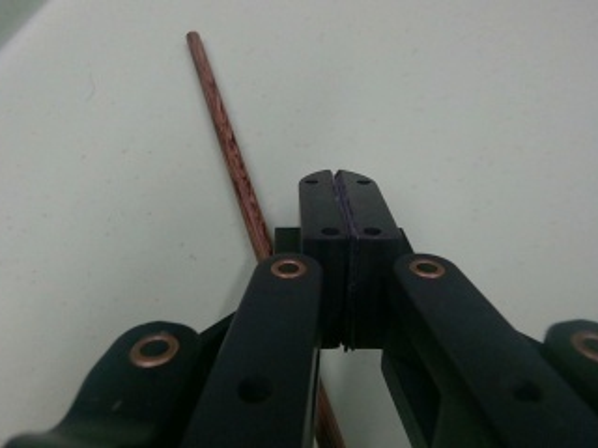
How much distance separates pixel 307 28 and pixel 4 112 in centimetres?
10.8

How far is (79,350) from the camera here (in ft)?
0.35

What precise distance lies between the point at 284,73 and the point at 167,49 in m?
0.04

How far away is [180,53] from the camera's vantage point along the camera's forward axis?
0.480 feet

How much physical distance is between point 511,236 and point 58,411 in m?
0.13

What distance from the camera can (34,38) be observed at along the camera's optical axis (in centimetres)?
14.9

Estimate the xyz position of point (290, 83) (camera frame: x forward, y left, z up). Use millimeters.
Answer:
(141, 3, 49)

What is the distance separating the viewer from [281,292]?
7.0 cm

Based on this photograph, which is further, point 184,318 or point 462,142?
point 462,142

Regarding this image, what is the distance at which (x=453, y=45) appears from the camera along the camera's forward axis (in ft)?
0.49

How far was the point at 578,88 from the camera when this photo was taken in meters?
0.14

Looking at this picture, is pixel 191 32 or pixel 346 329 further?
pixel 191 32

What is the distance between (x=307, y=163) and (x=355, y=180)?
29 millimetres

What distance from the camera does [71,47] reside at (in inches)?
5.79

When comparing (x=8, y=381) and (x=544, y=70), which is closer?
(x=8, y=381)

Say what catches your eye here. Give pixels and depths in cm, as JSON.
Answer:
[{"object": "brown chopstick", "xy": [232, 154], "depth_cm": 12.9}]

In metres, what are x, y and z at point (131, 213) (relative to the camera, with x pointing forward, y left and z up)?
(0.122, 0.050, 0.003)

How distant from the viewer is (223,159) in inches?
5.07
